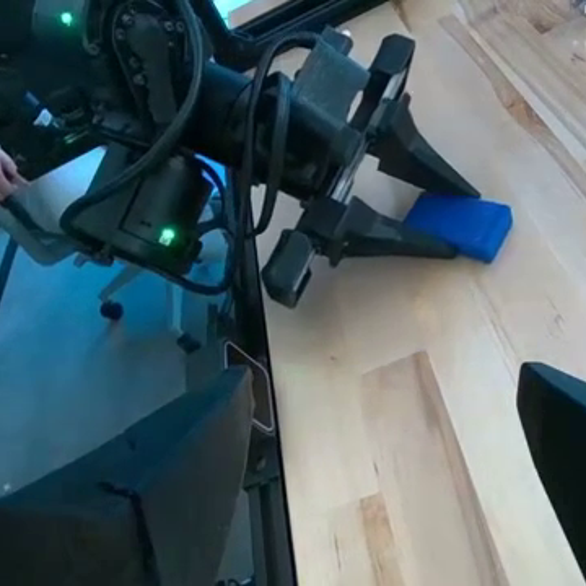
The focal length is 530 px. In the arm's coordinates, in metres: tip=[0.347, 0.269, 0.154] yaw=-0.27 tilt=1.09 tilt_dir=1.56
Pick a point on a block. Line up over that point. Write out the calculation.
Block: at (464, 225)
Going straight down, the gripper lands at: (534, 550)
Error right in the picture ≈ 0.000 m
Error up in the picture ≈ 0.181 m
Picture right, in the arm's axes = (cos(yaw), sin(yaw)) = (cos(-0.27), sin(-0.27)) = (0.964, -0.267)
Picture up, in the arm's axes = (-sin(yaw), cos(yaw)) = (0.267, 0.964)
Move = error right × picture right + error up × picture up = 0.000 × (0.964, -0.267) + 0.181 × (0.267, 0.964) = (0.048, 0.174) m
Target = tip + move = (0.347, 0.269) + (0.048, 0.174) = (0.395, 0.443) m
Length of the move = √(0.048² + 0.174²) = 0.180 m
Lined up before moving (within 0.02 m)? 0.180 ≥ 0.02, so no
